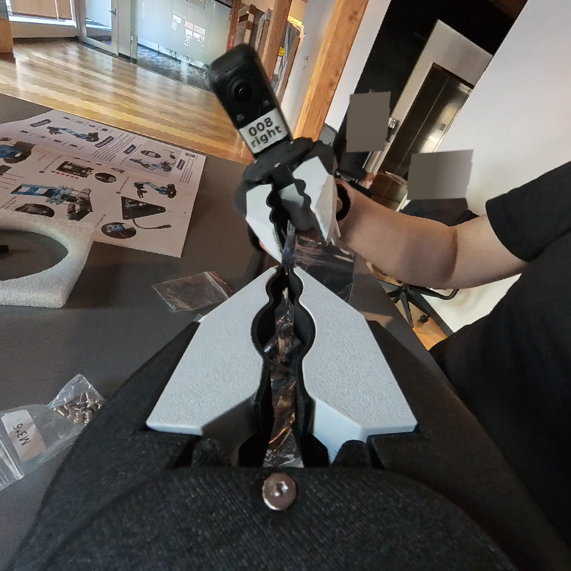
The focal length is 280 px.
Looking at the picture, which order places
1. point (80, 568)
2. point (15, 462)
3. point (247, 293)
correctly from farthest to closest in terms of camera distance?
point (15, 462), point (247, 293), point (80, 568)

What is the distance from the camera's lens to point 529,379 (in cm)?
25.8

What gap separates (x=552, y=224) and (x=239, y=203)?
0.336m

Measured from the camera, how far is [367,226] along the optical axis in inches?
13.96

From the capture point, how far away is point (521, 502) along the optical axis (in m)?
0.220

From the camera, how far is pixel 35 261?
25.8 cm

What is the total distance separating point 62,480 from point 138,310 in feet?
0.710

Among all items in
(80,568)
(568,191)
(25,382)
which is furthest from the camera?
(568,191)

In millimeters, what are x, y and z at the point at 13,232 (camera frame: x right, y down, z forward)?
(-262, -52, 277)

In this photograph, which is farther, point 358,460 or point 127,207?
point 127,207

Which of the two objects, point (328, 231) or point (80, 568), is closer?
point (80, 568)

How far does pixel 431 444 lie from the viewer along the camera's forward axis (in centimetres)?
5.9

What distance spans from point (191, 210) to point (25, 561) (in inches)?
16.45

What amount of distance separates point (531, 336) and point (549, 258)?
0.290 ft

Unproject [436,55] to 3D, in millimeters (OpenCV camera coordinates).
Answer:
(2294, -3504, 4395)

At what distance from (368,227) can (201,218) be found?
239 millimetres

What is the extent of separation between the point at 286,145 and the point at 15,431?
285 mm

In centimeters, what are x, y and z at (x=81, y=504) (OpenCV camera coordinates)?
(-3.7, 4.0, 5.1)

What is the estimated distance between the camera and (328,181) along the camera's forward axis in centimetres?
20.7

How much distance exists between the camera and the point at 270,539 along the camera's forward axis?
0.043m

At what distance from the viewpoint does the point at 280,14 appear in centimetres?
363.8

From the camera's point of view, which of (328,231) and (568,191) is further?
(568,191)

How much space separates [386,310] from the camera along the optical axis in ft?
1.300
